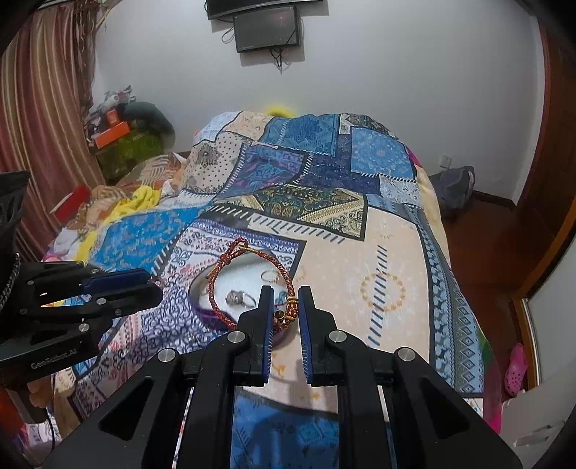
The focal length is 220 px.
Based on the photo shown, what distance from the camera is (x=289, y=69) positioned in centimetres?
113.8

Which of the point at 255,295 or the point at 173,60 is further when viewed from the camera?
the point at 173,60

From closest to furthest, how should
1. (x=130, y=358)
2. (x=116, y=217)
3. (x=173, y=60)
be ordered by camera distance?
(x=130, y=358), (x=116, y=217), (x=173, y=60)

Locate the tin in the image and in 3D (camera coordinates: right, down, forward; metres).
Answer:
[196,288], at (-0.090, 0.053, 0.204)

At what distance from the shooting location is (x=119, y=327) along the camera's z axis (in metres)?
0.194

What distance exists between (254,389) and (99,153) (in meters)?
1.966

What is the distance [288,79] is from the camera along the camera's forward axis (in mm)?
1188

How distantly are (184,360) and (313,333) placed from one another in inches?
1.98

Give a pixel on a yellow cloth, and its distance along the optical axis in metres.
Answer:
[143, 197], 0.628 metres

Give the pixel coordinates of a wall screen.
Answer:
(266, 30)

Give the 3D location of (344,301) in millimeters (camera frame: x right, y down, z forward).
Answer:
(60, 71, 228)

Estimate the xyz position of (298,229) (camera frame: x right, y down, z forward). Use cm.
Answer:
(1.4, -0.7, 30.7)

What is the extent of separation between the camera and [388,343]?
18.5 centimetres

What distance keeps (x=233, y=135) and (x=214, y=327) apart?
0.641m

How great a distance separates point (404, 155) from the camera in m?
0.605

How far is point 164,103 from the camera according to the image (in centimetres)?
138.9

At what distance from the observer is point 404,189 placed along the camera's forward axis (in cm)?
53.9

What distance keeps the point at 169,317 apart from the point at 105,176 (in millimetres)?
1939

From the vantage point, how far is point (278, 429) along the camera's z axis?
0.119 m

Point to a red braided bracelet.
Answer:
(231, 273)

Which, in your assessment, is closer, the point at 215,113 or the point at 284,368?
the point at 284,368
